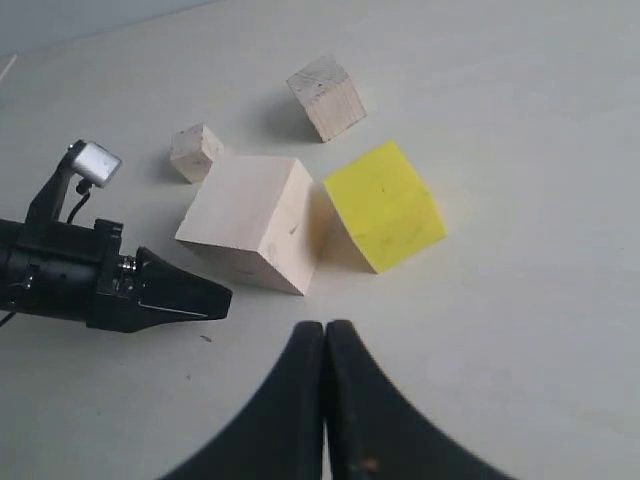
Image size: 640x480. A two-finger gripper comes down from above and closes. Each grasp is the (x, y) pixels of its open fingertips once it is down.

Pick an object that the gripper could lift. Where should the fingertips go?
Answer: [[337, 236], [433, 180]]

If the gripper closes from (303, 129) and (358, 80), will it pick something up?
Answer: Yes

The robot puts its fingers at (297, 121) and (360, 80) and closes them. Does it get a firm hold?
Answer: Yes

